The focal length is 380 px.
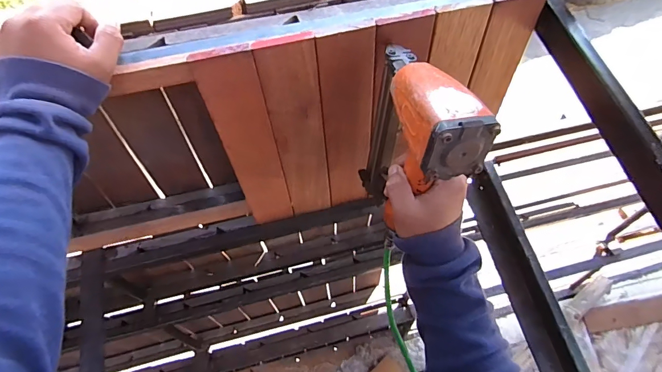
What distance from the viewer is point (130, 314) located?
2.677 ft

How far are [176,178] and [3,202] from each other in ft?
1.086

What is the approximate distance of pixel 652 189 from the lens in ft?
1.156

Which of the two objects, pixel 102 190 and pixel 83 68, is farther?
pixel 102 190

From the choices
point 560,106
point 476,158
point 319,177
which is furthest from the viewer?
point 560,106

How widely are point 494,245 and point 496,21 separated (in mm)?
352

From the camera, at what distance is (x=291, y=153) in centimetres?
53.0

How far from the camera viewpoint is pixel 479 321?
394 mm

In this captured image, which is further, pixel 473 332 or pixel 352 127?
pixel 352 127

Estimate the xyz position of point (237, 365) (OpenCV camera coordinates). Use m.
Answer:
(-0.275, 0.530, 1.123)

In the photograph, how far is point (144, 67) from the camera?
382mm

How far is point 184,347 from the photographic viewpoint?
1.056 m

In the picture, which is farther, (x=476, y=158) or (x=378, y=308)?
(x=378, y=308)

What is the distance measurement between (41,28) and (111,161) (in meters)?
0.281

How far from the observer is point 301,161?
1.803ft

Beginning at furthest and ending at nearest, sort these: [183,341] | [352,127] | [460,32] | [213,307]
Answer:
1. [183,341]
2. [213,307]
3. [352,127]
4. [460,32]

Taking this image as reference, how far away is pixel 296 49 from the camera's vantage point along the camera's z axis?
0.400 meters

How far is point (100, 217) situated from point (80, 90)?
13.40 inches

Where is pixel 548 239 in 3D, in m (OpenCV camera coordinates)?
(0.737, 0.180, 1.287)

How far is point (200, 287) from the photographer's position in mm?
827

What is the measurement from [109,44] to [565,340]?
0.669m

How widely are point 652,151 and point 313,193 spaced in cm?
42.3

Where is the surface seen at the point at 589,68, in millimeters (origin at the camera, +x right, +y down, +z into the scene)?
(276, -126, 407)
